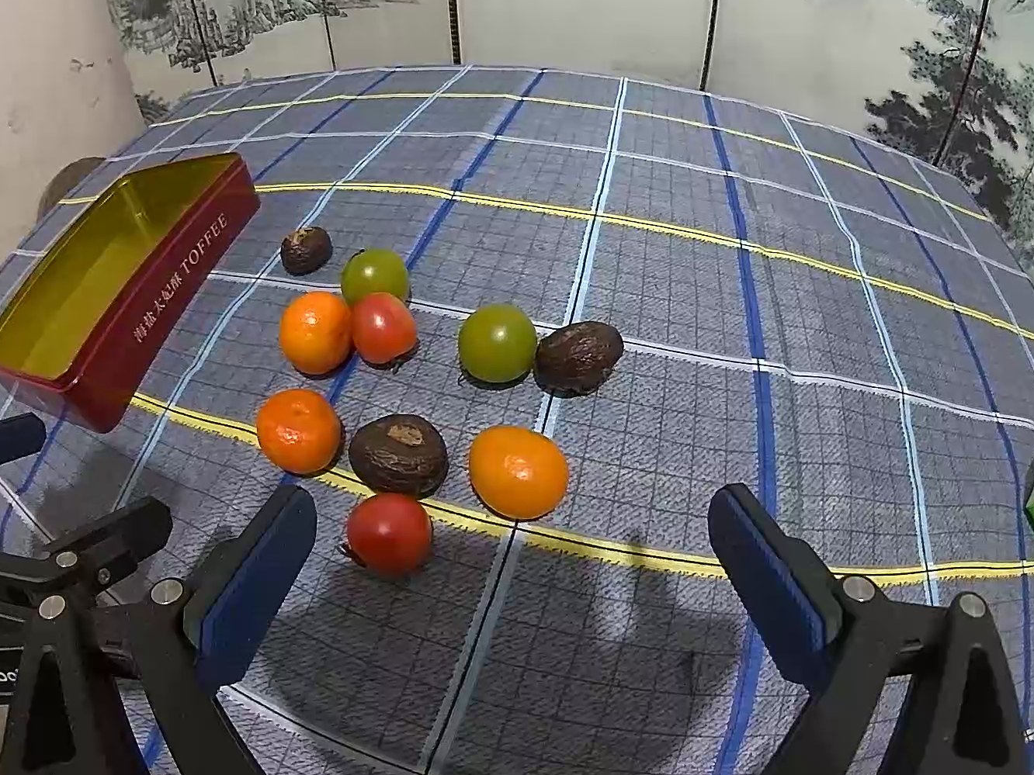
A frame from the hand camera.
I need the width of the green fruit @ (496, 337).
~3.5 centimeters
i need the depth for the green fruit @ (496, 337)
~21.0 centimeters
